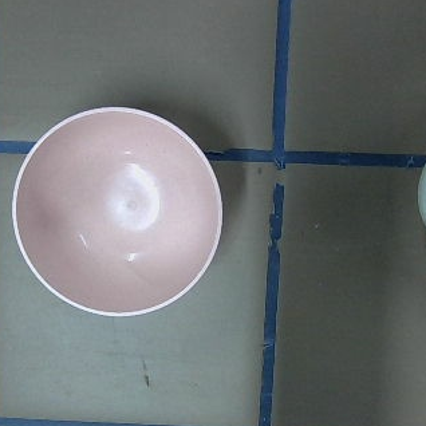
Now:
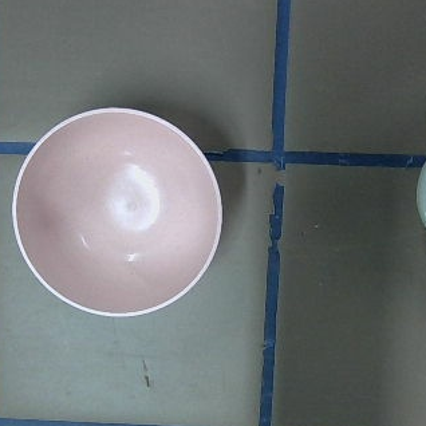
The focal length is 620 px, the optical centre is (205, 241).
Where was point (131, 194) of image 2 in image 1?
[132, 194]
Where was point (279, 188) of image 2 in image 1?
[279, 187]
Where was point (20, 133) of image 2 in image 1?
[20, 132]
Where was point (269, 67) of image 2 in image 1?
[270, 66]
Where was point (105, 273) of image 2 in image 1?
[105, 273]
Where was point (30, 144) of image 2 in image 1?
[30, 143]
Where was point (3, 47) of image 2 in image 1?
[3, 46]
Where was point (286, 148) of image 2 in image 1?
[286, 147]
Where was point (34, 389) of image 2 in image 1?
[33, 388]
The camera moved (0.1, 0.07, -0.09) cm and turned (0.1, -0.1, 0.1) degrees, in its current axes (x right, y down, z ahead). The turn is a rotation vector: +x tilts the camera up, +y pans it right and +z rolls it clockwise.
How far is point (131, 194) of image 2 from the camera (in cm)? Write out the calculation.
Same point in image 1: (132, 194)
Lens distortion: small
Corrected for the turn = (132, 194) rotated by (-0.1, 0.1, -0.1) degrees = (133, 195)
Parallax in x = 133 - 131 = 2 px, too small to triangulate
Depth ≈ 49.8 cm
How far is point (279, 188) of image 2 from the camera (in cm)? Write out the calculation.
Same point in image 1: (279, 187)
Lens distortion: small
Corrected for the turn = (279, 187) rotated by (-0.1, 0.1, -0.1) degrees = (280, 188)
Parallax in x = 280 - 279 = 1 px, too small to triangulate
Depth ≈ 49.9 cm
